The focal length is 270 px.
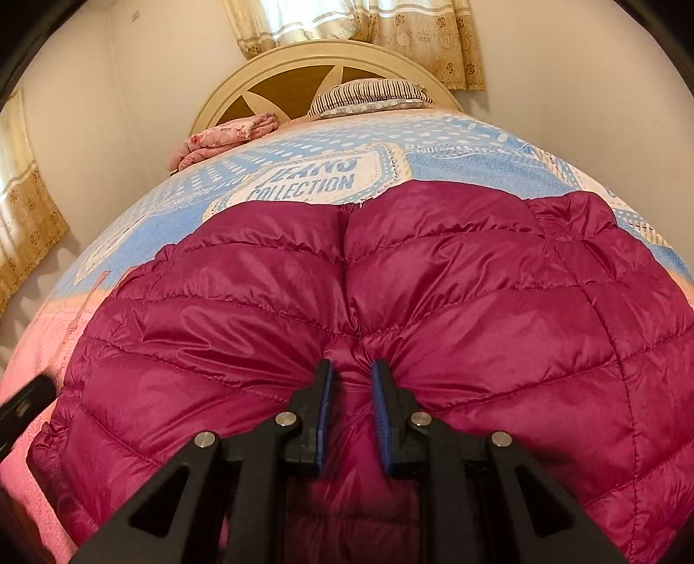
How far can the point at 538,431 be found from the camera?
6.9 cm

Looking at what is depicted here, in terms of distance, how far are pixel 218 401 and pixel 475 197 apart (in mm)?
175

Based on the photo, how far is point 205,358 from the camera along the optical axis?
0.345 ft

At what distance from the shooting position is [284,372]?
10.8 cm

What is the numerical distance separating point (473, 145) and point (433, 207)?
414 mm

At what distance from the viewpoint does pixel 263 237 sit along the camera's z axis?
0.484 feet

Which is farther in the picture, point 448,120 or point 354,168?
point 448,120

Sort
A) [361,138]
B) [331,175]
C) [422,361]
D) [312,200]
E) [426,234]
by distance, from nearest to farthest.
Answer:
[422,361] < [426,234] < [312,200] < [331,175] < [361,138]

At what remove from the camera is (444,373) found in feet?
0.32

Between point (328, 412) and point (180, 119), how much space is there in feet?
7.01

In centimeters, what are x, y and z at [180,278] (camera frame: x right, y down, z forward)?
(-10.0, -1.2, 13.4)

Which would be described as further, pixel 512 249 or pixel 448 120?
pixel 448 120

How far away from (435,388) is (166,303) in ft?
0.46

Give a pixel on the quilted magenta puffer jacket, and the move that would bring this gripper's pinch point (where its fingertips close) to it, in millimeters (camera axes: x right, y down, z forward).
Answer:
[433, 277], offset (37, -46, -12)

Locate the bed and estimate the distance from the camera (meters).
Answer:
[456,143], 0.431 meters

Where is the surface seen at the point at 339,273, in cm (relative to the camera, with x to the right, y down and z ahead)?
(-0.6, -1.3, 13.9)

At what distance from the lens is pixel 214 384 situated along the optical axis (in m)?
0.10

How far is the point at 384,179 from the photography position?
0.32 meters

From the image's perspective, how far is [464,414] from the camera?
0.09 metres
